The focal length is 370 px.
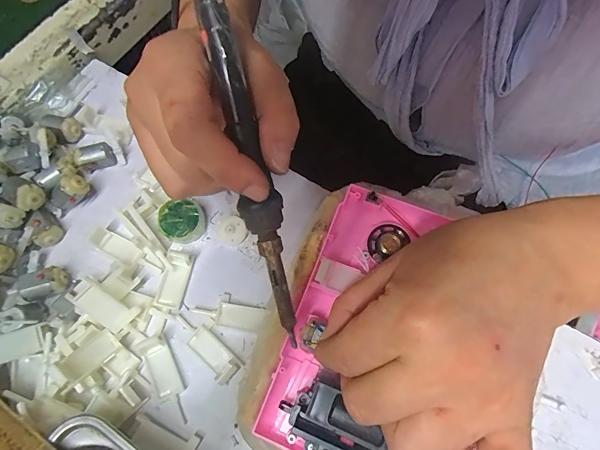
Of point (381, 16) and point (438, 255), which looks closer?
point (438, 255)

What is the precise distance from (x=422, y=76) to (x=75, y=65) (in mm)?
317

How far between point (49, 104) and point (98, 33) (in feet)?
0.292

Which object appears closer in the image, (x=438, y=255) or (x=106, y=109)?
(x=438, y=255)

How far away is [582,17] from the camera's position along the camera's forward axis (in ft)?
0.564

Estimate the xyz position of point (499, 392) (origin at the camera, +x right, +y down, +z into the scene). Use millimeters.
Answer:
(77, 64, 141)

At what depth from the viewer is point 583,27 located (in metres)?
0.174

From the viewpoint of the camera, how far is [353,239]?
0.820 ft

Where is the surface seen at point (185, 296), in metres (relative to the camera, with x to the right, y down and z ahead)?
(-0.084, 0.052, 0.269)

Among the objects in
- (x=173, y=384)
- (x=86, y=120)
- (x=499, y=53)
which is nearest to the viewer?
(x=499, y=53)

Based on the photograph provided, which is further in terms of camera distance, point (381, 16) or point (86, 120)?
point (86, 120)

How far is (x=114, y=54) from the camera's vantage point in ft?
1.250

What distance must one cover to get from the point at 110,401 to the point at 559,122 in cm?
32.6

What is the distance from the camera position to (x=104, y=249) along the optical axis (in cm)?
28.0

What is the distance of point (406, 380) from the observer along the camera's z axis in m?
0.146

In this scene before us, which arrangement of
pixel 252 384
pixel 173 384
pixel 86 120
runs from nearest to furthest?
1. pixel 252 384
2. pixel 173 384
3. pixel 86 120

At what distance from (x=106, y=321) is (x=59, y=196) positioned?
10.9 cm

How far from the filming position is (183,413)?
9.54 inches

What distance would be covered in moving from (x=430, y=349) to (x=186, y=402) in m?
0.179

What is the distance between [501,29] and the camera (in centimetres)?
18.2

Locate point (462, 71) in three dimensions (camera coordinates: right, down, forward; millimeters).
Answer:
(98, -93, 222)

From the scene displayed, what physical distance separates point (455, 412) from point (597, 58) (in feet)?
0.597

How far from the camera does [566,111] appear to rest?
0.688 ft
